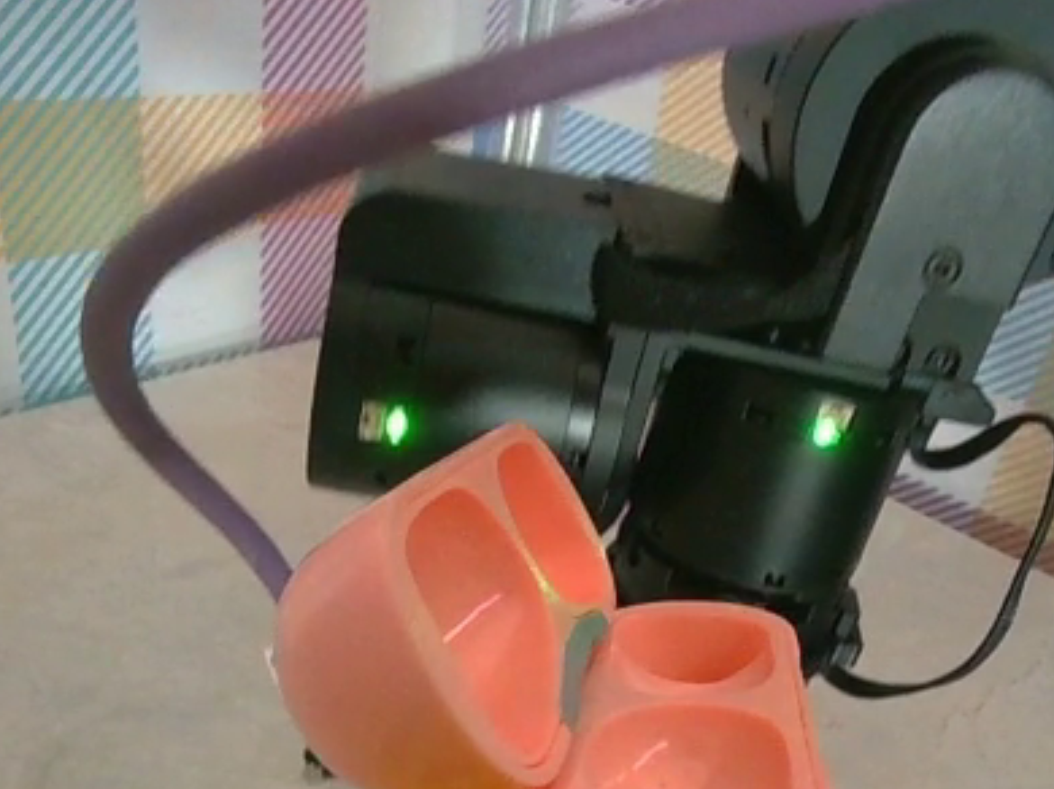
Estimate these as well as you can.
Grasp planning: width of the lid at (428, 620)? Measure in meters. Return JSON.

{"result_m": 0.022}

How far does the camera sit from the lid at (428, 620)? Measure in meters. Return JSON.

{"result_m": 0.069}

